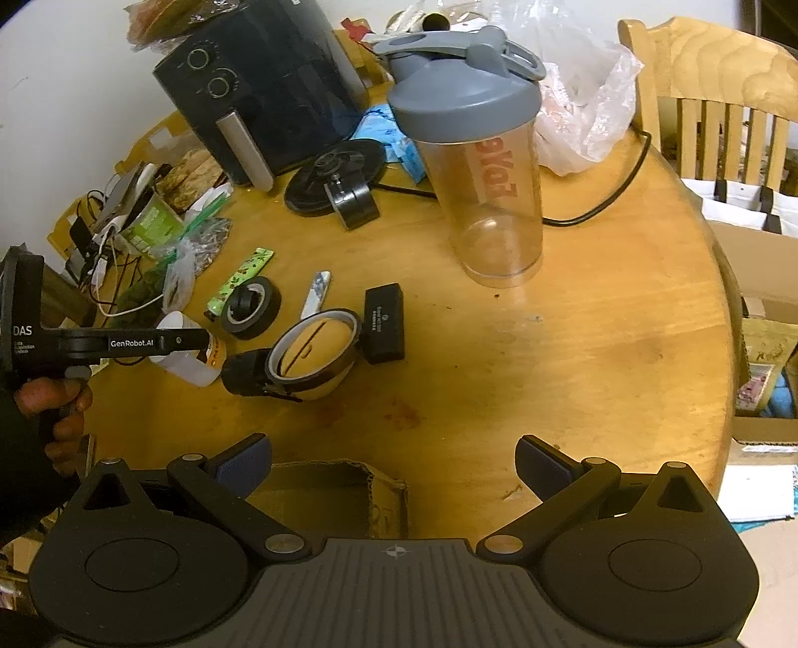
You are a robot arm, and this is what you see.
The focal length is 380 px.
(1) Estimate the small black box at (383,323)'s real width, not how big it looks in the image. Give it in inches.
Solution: Roughly 1.4 in
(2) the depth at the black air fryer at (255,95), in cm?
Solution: Roughly 40.3 cm
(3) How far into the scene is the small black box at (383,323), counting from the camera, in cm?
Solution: Roughly 30.8 cm
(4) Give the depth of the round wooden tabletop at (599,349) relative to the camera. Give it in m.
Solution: Roughly 0.248 m
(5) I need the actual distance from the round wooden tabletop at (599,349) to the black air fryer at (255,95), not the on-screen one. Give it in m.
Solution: Roughly 0.511 m
